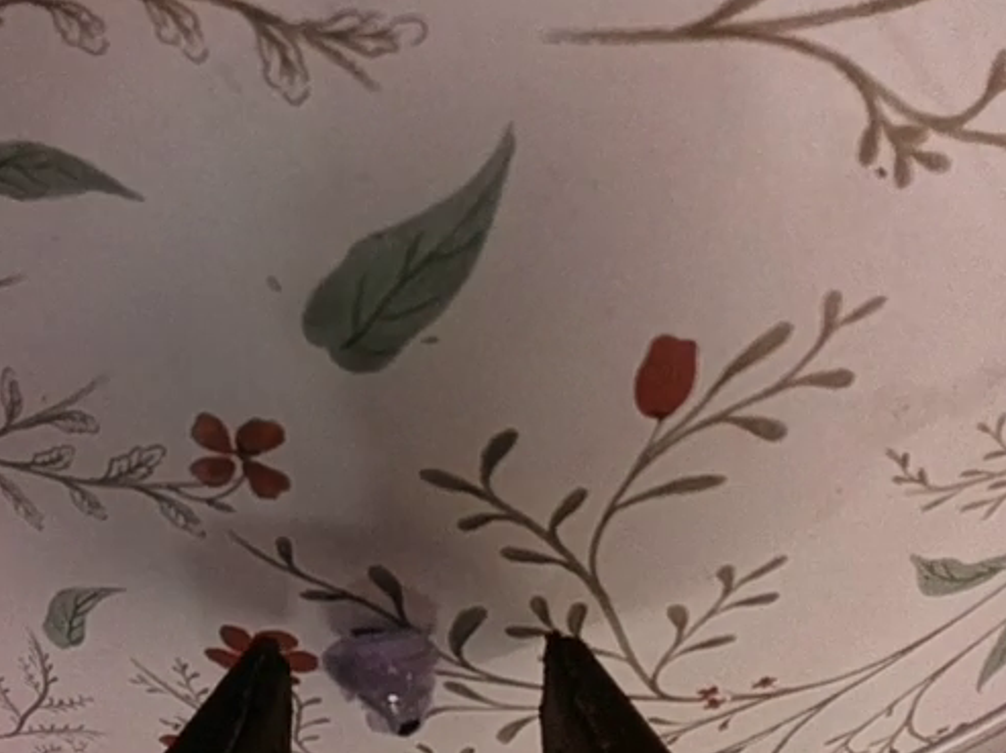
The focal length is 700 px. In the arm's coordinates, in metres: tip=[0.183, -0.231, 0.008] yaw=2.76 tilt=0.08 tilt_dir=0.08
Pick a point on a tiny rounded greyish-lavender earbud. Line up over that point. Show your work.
Tiny rounded greyish-lavender earbud: at (382, 670)
Spot straight below the gripper: (418, 651)
Gap right in the picture ≈ -0.005 m
Gap up in the picture ≈ -0.003 m
Picture right, in the arm's axes = (cos(yaw), sin(yaw)) = (cos(2.76), sin(2.76)) = (-0.928, 0.372)
Picture up, in the arm's axes = (-sin(yaw), cos(yaw)) = (-0.372, -0.928)
Move = gap right · picture right + gap up · picture up = -0.005 · (-0.928, 0.372) + (-0.003) · (-0.372, -0.928) = (0.006, 0.001) m
Target = tip + move = (0.183, -0.231) + (0.006, 0.001) = (0.189, -0.230) m
Distance to move = √(0.006² + 0.001²) = 0.006 m
Lined up already (within 0.02 m)? 0.006 < 0.02, so yes
